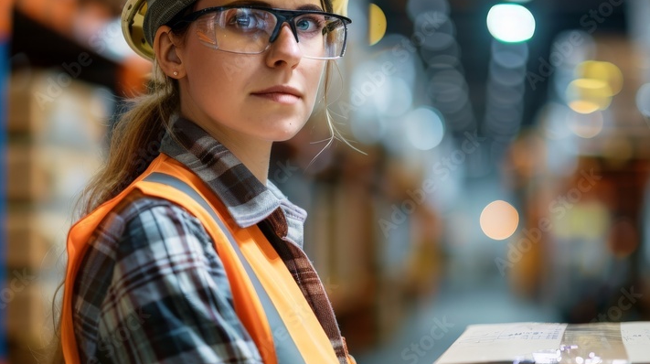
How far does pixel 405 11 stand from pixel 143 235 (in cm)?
1312

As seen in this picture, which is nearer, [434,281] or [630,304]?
[630,304]

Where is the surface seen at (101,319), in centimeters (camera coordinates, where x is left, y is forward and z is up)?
(37, 137, -23)

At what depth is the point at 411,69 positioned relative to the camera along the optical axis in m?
14.5

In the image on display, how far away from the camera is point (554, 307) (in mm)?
16219

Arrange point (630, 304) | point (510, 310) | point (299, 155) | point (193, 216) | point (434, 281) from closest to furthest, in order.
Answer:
point (193, 216), point (299, 155), point (630, 304), point (510, 310), point (434, 281)

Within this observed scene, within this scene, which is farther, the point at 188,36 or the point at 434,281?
the point at 434,281

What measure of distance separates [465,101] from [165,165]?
76.6 ft

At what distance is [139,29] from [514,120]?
26.6m

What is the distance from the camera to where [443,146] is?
1108 inches

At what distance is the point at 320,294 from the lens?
174 cm

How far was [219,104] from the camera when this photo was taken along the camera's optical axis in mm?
1648

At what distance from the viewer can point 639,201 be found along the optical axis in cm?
1174

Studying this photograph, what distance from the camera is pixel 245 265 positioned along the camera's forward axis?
1.46 m

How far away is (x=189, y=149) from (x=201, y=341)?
1.59ft

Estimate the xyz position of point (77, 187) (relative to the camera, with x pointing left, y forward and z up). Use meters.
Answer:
(1.28, 4.28, -0.03)

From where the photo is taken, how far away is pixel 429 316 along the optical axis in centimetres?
1699

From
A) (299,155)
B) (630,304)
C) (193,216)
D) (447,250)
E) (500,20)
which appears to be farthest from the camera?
(447,250)

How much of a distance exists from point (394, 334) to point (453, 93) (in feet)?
34.4

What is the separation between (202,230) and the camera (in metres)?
1.41

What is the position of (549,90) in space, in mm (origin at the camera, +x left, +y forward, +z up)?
(-5839, 21473, 2386)

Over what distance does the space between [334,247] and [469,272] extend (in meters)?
30.5

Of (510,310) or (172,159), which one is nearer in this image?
(172,159)
